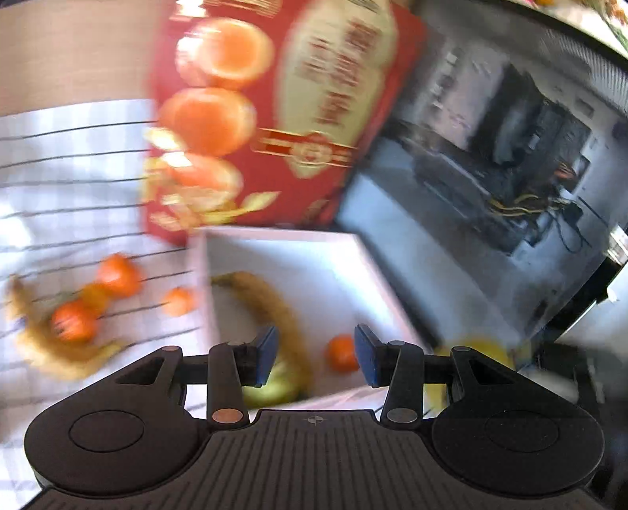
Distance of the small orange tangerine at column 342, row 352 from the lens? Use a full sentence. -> The small orange tangerine at column 342, row 352 sits 28.6 cm from the camera.
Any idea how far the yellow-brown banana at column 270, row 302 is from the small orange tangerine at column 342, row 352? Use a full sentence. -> The estimated distance from the small orange tangerine at column 342, row 352 to the yellow-brown banana at column 270, row 302 is 8.8 cm.
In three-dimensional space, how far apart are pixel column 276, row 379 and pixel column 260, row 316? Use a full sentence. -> The vector from pixel column 276, row 379 to pixel column 260, row 316 has a length of 9.4 cm.
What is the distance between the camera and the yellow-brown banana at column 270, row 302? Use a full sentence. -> The yellow-brown banana at column 270, row 302 appears at a camera distance of 29.2 cm.
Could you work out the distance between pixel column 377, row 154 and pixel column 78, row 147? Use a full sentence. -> Pixel column 377, row 154 and pixel column 78, row 147 are 42.1 cm apart.
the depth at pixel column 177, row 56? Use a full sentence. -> The range from the camera to pixel column 177, row 56 is 20.4 cm.
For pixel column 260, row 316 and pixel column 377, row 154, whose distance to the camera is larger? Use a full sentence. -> Between pixel column 260, row 316 and pixel column 377, row 154, the greater distance from the camera belongs to pixel column 377, row 154.
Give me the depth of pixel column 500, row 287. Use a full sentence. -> Looking through the camera, pixel column 500, row 287 is about 30.1 cm away.
